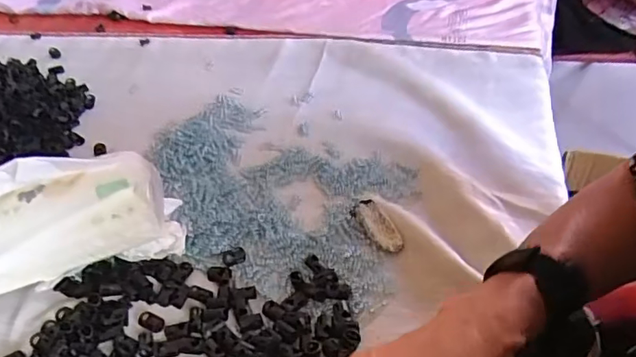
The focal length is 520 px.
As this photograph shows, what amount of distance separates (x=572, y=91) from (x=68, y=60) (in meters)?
1.143

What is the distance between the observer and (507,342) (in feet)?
0.954

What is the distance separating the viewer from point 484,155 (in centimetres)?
52.5

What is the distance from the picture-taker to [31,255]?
1.405ft

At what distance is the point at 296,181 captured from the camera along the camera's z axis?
526mm

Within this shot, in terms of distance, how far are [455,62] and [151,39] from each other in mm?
435

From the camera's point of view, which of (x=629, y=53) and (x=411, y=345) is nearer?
(x=411, y=345)

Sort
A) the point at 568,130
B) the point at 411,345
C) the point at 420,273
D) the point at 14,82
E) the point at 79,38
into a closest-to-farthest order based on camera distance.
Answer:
the point at 411,345 → the point at 420,273 → the point at 14,82 → the point at 79,38 → the point at 568,130

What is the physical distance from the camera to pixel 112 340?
42.0 centimetres

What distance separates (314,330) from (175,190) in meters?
0.218

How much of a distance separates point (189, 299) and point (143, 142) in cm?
23.8

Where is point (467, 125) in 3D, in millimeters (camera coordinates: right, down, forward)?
(162, -58, 561)

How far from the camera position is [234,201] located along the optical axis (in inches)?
20.01

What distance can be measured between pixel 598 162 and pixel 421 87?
0.489 meters

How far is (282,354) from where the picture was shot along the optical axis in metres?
0.391

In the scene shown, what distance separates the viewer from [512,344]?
0.292m

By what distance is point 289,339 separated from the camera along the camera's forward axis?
402mm

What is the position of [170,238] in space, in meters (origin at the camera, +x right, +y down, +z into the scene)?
(-0.132, 0.053, 0.465)

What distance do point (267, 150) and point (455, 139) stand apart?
200 mm

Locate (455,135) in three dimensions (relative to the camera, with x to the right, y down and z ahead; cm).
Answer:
(14.5, -4.5, 54.7)

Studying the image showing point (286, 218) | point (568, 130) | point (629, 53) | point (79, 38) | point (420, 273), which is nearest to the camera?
point (420, 273)

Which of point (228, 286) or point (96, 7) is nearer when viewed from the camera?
point (228, 286)

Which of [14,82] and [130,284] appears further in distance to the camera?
[14,82]
